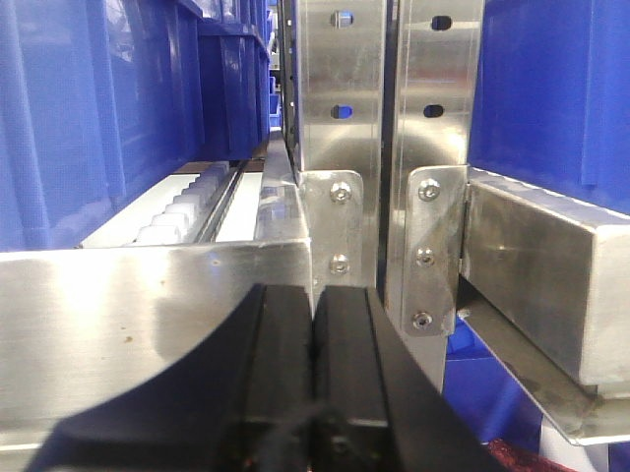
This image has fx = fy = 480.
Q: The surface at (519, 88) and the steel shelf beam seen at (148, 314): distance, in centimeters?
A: About 31.9 cm
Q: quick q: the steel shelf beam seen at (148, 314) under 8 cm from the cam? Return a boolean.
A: False
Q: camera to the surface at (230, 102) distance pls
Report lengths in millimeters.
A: About 628 mm
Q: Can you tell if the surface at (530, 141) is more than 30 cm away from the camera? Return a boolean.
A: True
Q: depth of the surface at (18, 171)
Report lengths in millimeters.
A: About 199 mm
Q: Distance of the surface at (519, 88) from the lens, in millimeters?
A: About 369 mm
